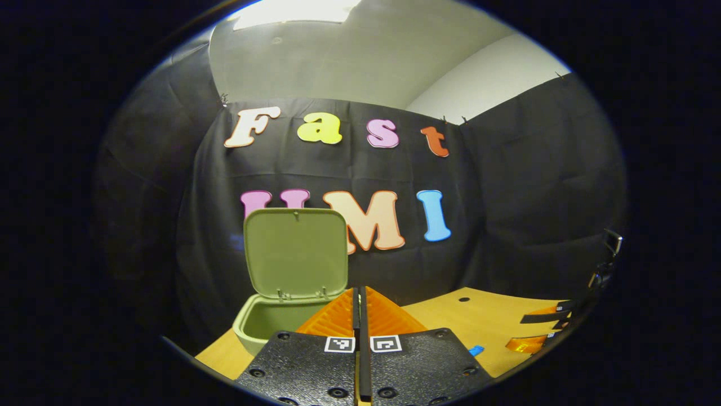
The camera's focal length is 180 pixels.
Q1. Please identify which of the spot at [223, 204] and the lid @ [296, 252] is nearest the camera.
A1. the lid @ [296, 252]

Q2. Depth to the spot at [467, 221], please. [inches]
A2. 34.5 inches

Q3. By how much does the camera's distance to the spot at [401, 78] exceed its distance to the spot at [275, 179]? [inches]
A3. 27.0 inches

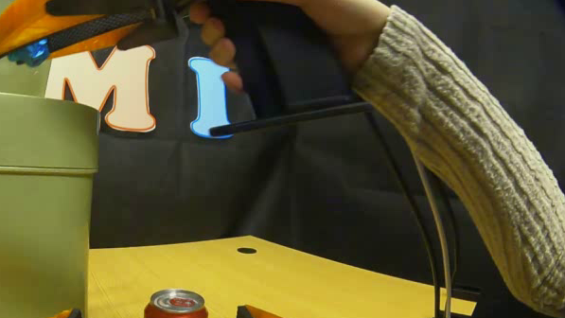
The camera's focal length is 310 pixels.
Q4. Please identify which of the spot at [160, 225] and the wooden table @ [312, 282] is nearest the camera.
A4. the wooden table @ [312, 282]

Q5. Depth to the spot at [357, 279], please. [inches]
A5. 24.8 inches

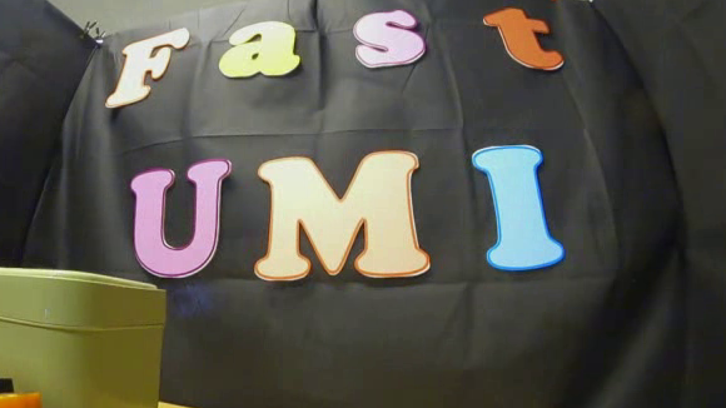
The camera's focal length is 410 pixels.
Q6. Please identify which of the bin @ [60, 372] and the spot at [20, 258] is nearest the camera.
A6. the bin @ [60, 372]

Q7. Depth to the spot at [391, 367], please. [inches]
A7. 27.9 inches

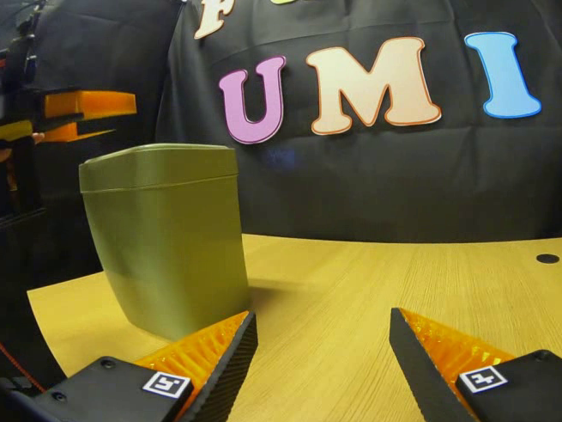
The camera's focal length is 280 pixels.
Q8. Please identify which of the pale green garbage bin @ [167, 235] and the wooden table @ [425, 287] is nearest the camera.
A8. the pale green garbage bin

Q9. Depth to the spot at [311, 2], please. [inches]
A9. 27.6 inches

